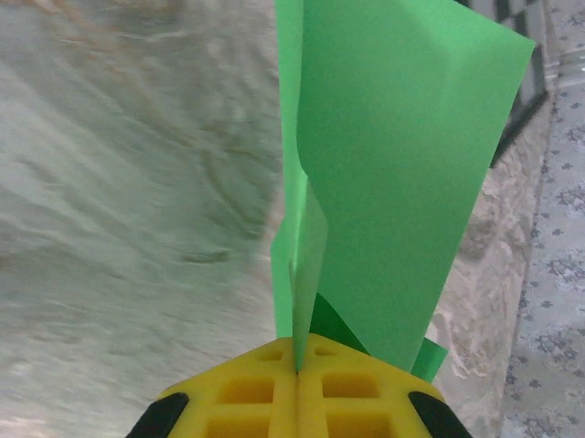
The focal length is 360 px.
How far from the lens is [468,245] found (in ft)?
1.19

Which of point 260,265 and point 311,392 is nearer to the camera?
point 311,392

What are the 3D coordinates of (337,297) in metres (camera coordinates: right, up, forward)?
(0.014, -0.025, 0.112)

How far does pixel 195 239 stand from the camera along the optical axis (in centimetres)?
16.4

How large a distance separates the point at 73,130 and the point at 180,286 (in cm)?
7.6

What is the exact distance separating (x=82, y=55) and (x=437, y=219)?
141mm

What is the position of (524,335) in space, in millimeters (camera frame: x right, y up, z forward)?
(337, -170, 517)

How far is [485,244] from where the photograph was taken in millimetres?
393

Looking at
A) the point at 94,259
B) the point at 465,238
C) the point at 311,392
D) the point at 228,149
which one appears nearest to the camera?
the point at 311,392

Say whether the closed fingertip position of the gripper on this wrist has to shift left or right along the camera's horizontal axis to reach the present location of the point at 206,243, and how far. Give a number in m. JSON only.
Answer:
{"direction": "left", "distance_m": 0.042}

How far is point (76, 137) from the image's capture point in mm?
131

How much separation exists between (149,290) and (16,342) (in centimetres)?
4.7

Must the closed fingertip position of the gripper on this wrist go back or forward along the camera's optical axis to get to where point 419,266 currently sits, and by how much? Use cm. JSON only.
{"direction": "forward", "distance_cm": 2.5}

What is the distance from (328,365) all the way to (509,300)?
1.548 feet

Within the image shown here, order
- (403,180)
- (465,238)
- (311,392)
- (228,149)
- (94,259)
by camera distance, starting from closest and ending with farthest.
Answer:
(311,392)
(403,180)
(94,259)
(228,149)
(465,238)

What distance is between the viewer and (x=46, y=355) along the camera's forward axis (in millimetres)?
127

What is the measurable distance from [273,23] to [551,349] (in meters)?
0.56

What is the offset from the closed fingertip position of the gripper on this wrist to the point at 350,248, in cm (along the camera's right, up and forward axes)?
(1.7, 2.6, 1.8)

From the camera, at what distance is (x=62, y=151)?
5.04 inches

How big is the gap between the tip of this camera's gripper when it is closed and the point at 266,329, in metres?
0.11

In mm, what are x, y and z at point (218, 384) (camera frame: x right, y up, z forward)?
(-14, -32, 68)

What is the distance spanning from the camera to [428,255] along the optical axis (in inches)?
4.68

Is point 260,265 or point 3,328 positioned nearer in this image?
point 3,328

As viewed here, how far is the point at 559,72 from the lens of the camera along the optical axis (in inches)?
23.59

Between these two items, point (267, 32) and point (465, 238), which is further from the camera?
point (465, 238)

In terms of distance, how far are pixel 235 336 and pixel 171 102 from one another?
116 mm

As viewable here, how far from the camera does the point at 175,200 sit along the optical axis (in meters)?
0.16
